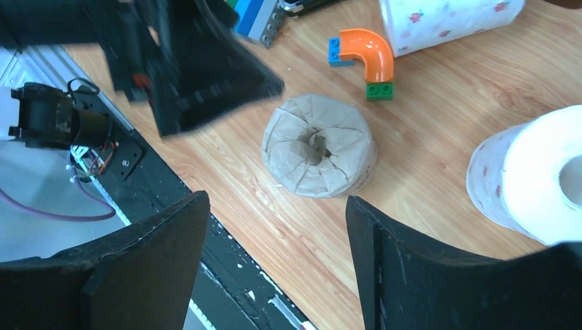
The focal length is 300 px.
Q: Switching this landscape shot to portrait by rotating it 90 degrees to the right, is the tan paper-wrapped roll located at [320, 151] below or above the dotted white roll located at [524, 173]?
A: Above.
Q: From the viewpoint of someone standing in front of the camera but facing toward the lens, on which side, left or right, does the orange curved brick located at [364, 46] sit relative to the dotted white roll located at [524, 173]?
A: Right.
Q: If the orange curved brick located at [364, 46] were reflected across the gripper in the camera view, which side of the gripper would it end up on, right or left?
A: Left.
